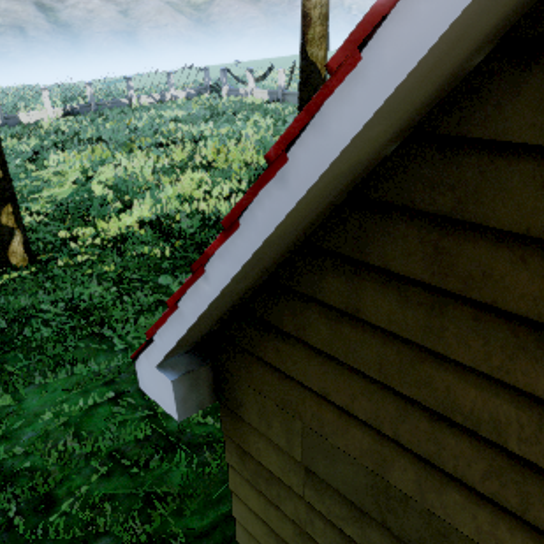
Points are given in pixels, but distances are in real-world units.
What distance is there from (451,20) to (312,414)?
1943mm

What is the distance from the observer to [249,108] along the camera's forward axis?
36213 millimetres

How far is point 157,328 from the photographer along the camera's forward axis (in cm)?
313

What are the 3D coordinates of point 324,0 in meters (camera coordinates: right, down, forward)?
(1.33, -6.80, 14.52)

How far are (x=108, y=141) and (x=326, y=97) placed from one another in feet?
93.8

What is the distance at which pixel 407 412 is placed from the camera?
2.21m

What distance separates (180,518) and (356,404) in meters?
4.97

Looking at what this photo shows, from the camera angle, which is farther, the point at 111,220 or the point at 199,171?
the point at 199,171

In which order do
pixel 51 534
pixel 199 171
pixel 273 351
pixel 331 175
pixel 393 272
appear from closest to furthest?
1. pixel 331 175
2. pixel 393 272
3. pixel 273 351
4. pixel 51 534
5. pixel 199 171

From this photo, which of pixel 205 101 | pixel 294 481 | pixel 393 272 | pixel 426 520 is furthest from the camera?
pixel 205 101

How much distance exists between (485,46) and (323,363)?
149 centimetres

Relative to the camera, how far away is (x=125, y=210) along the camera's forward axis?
59.1 ft

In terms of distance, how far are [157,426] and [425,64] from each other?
7583 mm

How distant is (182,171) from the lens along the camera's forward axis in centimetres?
2236

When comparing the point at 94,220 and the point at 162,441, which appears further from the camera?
the point at 94,220

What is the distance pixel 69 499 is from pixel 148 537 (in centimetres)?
141

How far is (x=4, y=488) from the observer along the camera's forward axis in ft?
22.8

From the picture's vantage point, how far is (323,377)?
257 cm

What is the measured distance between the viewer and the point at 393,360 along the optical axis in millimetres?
2174

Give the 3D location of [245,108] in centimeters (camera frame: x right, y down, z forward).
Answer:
(-167, -1026, 3609)

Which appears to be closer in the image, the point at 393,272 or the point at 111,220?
the point at 393,272

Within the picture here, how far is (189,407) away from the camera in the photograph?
3383mm

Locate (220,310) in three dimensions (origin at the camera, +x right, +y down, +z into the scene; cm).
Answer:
(-26, 20, 284)
